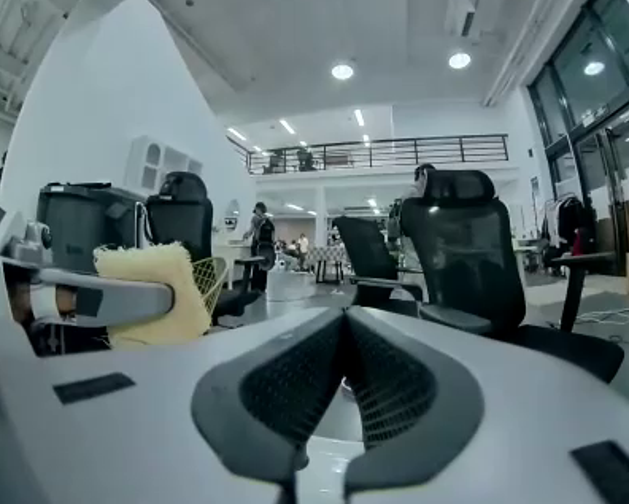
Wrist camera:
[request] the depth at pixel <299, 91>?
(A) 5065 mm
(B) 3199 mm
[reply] (A) 5065 mm
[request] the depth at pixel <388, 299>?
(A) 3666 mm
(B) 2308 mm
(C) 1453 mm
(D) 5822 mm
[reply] (C) 1453 mm
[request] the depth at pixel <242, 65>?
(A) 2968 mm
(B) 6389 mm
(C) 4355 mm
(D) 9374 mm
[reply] (C) 4355 mm
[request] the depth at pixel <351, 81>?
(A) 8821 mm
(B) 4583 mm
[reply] (B) 4583 mm
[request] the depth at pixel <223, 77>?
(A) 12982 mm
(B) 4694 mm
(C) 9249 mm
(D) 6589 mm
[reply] (B) 4694 mm
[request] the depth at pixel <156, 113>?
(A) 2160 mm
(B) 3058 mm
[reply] (A) 2160 mm
